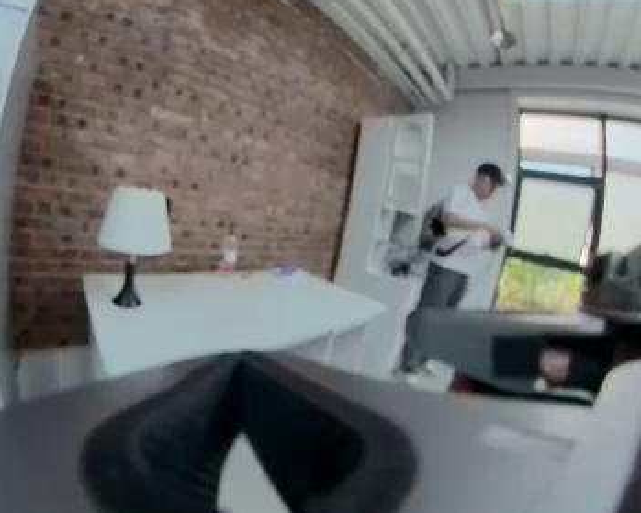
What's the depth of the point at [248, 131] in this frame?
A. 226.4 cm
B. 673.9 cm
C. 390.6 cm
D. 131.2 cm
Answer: D. 131.2 cm
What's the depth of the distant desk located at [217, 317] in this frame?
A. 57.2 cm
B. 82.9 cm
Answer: B. 82.9 cm
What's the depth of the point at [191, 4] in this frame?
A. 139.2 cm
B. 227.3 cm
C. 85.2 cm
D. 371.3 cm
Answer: C. 85.2 cm
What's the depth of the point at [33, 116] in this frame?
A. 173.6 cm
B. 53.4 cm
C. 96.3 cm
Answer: B. 53.4 cm
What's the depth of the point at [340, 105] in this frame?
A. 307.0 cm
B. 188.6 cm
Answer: B. 188.6 cm
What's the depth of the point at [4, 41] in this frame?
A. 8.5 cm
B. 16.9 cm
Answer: B. 16.9 cm
